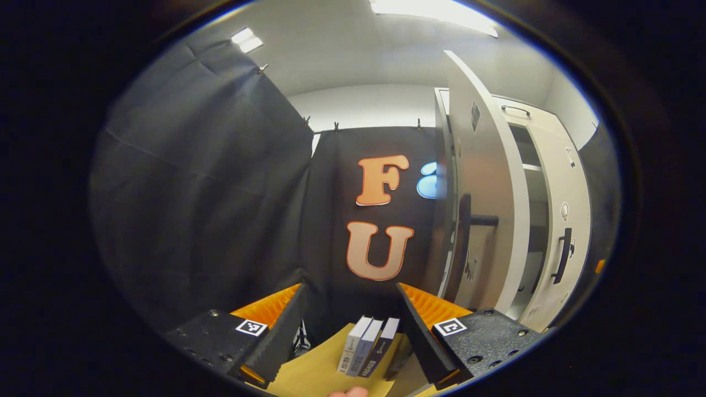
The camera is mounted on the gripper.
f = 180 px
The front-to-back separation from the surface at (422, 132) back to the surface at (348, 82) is 82.9 cm.
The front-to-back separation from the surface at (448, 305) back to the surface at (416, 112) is 125.5 cm.
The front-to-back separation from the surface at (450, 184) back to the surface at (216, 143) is 7.4 cm.
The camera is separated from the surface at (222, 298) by 39.5 cm.
